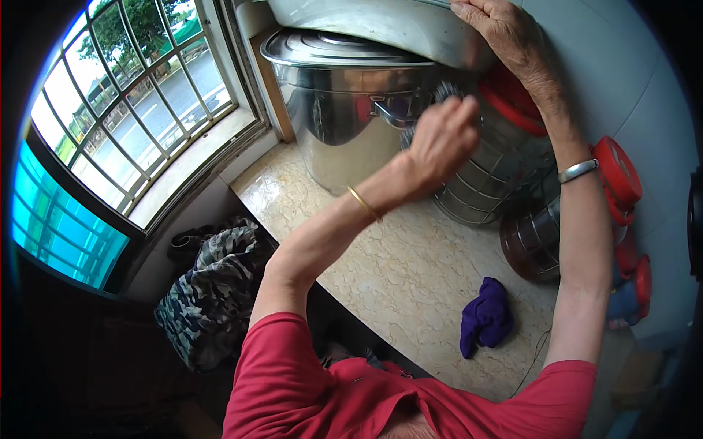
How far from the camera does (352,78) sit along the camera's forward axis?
32.2 cm

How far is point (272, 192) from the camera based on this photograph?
62.4 centimetres

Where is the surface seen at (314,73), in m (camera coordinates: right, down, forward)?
(-0.082, -0.269, 0.333)

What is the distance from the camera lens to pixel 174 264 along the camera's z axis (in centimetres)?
55.1

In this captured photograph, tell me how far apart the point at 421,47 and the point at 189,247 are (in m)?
0.756

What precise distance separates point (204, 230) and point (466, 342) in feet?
2.659

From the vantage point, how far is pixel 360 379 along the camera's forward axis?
9.82 inches

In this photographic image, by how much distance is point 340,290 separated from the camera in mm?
510

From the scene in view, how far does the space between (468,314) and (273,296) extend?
44.0 cm

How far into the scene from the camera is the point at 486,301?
43.6 cm

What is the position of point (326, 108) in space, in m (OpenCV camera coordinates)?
(-0.068, -0.227, 0.403)

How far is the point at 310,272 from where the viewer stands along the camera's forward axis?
26.1 centimetres

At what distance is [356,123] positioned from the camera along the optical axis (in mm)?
446

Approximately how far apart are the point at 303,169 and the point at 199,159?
0.396 metres

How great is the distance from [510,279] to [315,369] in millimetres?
544

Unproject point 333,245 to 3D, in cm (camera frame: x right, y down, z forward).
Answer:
(-3.1, 2.5, 26.1)

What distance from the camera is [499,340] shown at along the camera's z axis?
397 millimetres

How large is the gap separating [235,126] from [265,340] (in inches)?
30.03
